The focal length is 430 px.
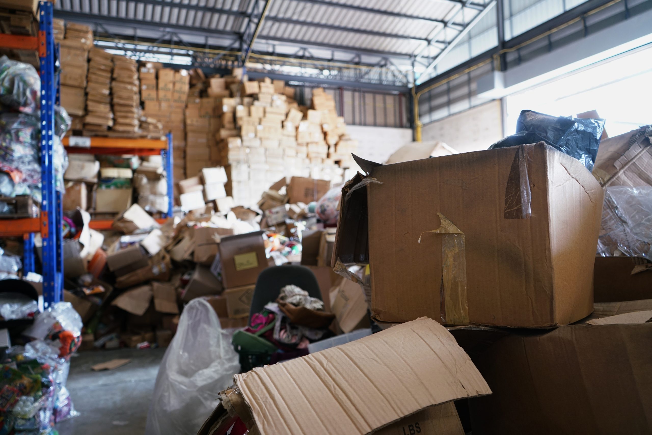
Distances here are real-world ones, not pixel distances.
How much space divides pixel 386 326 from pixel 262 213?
4959 millimetres

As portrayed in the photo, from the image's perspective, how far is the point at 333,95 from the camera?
395 inches

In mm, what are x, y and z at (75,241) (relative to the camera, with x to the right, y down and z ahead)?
(-2428, 235, 4113)

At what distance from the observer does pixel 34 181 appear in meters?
2.62

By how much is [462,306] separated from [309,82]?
891 cm

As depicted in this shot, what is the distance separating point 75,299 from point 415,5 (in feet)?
26.1

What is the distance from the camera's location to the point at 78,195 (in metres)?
5.47

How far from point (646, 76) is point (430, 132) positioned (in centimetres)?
505

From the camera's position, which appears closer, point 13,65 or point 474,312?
point 474,312

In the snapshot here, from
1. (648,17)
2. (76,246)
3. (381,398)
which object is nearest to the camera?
(381,398)

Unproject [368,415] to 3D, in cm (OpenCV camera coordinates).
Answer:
(6, 30, 64)

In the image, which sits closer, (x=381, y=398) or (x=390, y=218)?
(x=381, y=398)

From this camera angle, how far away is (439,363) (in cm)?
76

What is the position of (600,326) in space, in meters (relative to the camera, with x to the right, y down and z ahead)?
(0.55, 0.22, 0.85)

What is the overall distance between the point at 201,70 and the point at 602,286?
8320 mm

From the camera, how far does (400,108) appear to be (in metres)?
10.8

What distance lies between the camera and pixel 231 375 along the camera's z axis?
2035 millimetres

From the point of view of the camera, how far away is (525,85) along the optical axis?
7.12 meters

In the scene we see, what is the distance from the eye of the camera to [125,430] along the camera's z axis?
7.70 ft

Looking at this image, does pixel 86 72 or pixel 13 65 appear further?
pixel 86 72

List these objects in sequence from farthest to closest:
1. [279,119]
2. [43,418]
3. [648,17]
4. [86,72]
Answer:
[279,119], [86,72], [648,17], [43,418]

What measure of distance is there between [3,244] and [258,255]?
2.12 metres

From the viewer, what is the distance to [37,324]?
84.7 inches
